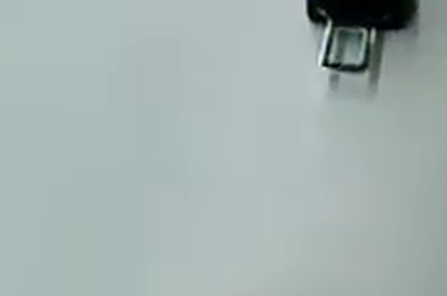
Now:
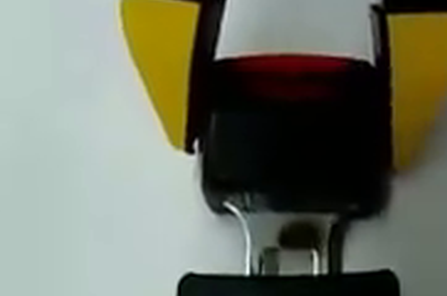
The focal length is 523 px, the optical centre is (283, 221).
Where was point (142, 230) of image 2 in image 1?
[181, 258]
